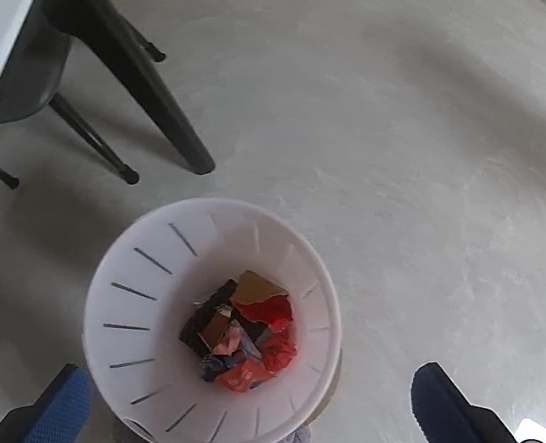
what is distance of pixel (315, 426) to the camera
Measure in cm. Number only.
77.2
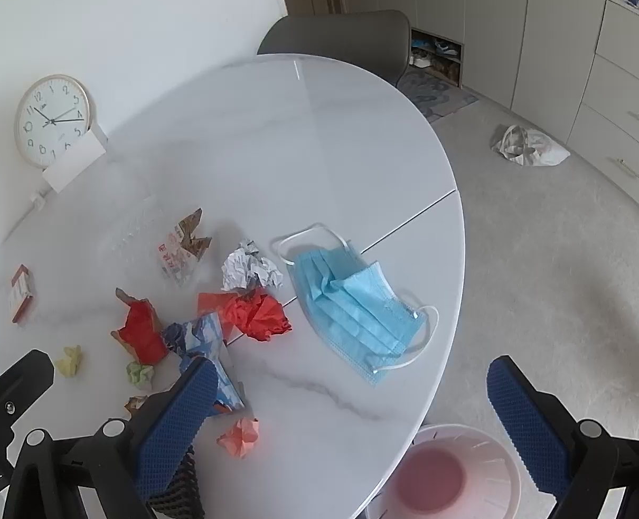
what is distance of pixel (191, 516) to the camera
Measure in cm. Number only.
22.4
